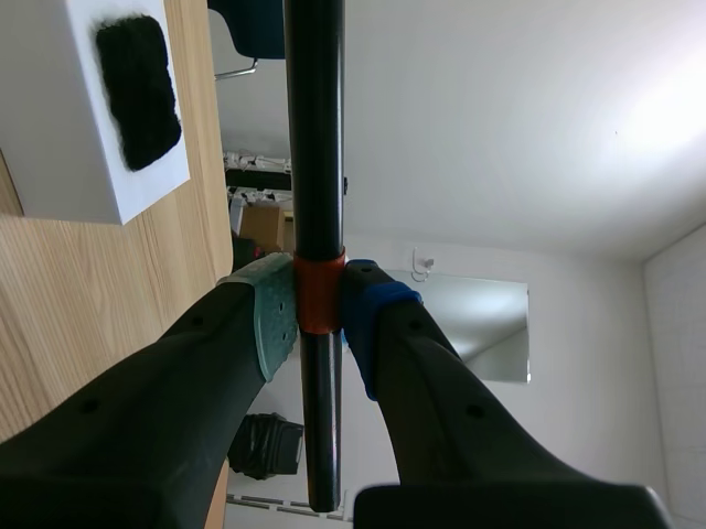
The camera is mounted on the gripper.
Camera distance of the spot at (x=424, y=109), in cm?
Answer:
164 cm.
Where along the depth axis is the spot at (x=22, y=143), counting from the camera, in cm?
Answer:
28 cm.
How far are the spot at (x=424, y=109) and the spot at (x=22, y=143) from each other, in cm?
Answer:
152 cm.
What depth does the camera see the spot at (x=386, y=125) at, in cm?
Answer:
175 cm.
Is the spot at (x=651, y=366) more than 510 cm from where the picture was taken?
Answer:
No.
